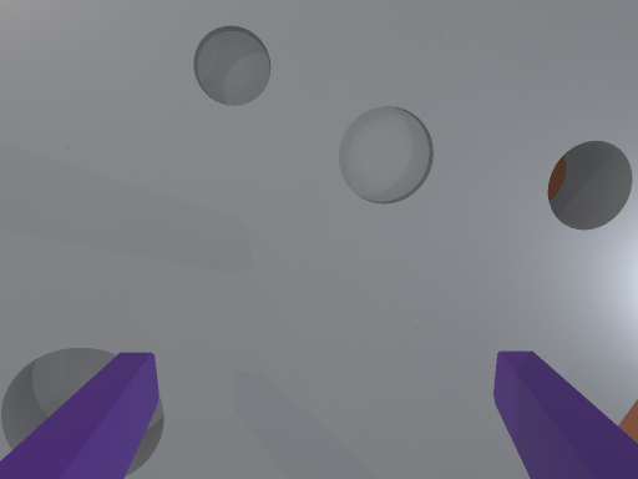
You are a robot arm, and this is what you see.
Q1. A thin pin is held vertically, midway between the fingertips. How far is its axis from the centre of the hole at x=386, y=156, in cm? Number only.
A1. 4.5

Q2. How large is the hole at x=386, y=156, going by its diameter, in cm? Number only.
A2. 2.3

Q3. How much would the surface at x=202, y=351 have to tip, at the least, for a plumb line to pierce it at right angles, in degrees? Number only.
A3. 0

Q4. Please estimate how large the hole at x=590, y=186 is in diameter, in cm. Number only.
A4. 2.3

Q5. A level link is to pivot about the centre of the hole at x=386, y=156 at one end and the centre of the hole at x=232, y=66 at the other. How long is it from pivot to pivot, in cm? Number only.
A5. 4.2

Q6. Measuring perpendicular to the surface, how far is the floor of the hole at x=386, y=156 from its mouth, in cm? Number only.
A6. 0.3

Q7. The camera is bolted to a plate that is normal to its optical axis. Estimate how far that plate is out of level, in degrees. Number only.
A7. 15

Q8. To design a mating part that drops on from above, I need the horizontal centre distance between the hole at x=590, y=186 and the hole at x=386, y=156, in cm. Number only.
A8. 5.5

